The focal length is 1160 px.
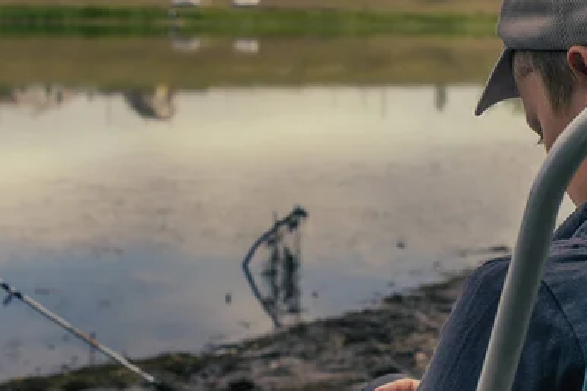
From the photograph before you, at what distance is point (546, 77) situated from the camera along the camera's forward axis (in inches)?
49.8

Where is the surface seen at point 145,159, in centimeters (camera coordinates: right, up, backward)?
(-261, 64, -2051)

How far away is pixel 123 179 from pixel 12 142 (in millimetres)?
6139

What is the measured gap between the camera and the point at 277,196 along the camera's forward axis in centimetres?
1538

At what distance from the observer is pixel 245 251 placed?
11566 millimetres

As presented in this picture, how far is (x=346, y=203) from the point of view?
47.9 ft

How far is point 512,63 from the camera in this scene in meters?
1.37

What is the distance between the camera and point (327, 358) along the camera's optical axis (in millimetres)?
6676

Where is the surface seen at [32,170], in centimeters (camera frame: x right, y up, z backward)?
(-421, 41, -1874)

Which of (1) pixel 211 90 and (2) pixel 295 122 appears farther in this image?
(1) pixel 211 90

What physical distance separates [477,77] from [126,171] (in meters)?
28.8

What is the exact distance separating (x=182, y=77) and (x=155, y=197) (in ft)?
106

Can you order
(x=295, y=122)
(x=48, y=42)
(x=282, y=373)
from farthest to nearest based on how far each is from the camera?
(x=48, y=42) → (x=295, y=122) → (x=282, y=373)

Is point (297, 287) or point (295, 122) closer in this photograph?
point (297, 287)

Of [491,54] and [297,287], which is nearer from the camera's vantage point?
[297,287]

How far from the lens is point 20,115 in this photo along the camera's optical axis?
97.5 feet

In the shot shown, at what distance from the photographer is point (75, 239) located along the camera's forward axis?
12388 millimetres

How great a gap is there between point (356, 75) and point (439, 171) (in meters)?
30.8

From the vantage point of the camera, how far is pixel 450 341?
1059 millimetres

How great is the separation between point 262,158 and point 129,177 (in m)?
3.04

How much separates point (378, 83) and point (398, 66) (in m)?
12.2

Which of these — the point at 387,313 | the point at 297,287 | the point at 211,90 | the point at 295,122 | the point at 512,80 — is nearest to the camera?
the point at 512,80

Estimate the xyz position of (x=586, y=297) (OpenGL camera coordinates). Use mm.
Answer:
(263, -91, -1038)
